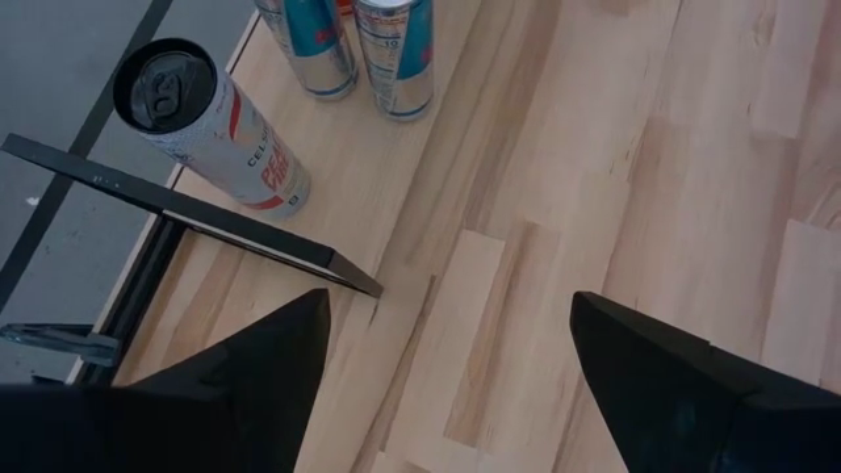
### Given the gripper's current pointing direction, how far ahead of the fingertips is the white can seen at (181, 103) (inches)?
The white can seen at (181, 103) is 5.0 in ahead.

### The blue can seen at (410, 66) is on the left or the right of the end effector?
Pretty sure it's left.

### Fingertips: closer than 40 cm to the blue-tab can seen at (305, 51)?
yes

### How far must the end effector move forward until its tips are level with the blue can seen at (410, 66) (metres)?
Roughly 0.223 m ahead of the tips.

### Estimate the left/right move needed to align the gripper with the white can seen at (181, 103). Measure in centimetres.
Estimate: 13.2 cm to the left.

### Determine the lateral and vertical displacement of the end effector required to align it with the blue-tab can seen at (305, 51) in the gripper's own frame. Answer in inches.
The alignment correction needed for the blue-tab can seen at (305, 51) in the gripper frame is 3.9 in to the left and 3.1 in up.

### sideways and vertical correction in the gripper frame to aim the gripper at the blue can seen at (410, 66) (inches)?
The alignment correction needed for the blue can seen at (410, 66) in gripper coordinates is 0.8 in to the left and 2.7 in up.

